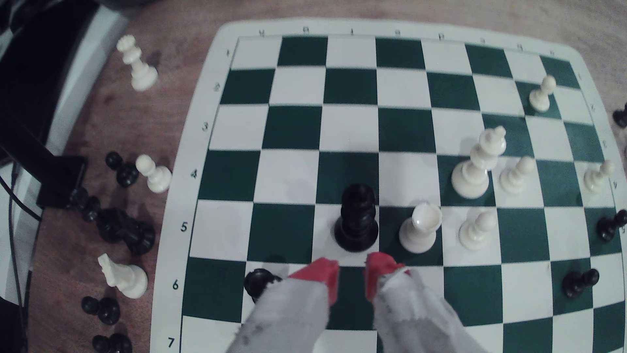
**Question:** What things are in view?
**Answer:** A green and white chessboard, black and white chess pieces on and beside it, a gripper with red tips, and some dark equipment with a cable on the left.

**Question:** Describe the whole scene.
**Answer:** A gripper with red tips reaches in from the bottom over a green and white chessboard on a brownish surface. Black and white pieces stand on the board, with a tall black piece just ahead of the tips. More pieces sit off the board on both sides, and dark equipment is at the left edge.

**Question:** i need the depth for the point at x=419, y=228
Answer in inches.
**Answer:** 7.7in

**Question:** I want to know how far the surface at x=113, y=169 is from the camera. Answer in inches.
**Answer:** 9.0in

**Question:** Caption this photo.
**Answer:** Gripper over a chess game

